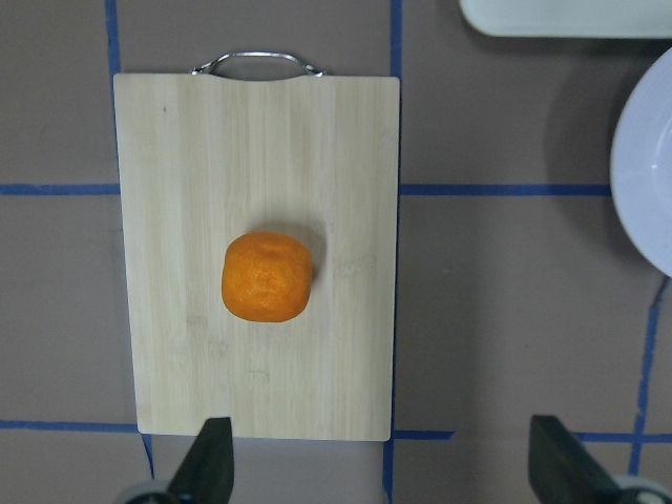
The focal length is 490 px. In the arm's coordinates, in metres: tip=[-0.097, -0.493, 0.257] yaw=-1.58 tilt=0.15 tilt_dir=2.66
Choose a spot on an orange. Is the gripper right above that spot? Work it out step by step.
Orange: pixel (267, 276)
Going straight down, the gripper lands at: (373, 255)
Gap right in the image ≈ -0.077 m
Gap up in the image ≈ -0.004 m
Image right, in the arm's axes = (cos(yaw), sin(yaw)) = (cos(-1.58), sin(-1.58)) = (-0.009, -1.000)
Image up, in the arm's axes = (-sin(yaw), cos(yaw)) = (1.000, -0.009)
Move = gap right × image right + gap up × image up = -0.077 × (-0.009, -1.000) + (-0.004) × (1.000, -0.009) = (-0.003, 0.077) m
Target = tip + move = (-0.097, -0.493) + (-0.003, 0.077) = (-0.100, -0.416) m
Distance to move = √((-0.003)² + 0.077²) = 0.077 m
Lined up (within 0.02 m)? 0.077 ≥ 0.02, so no
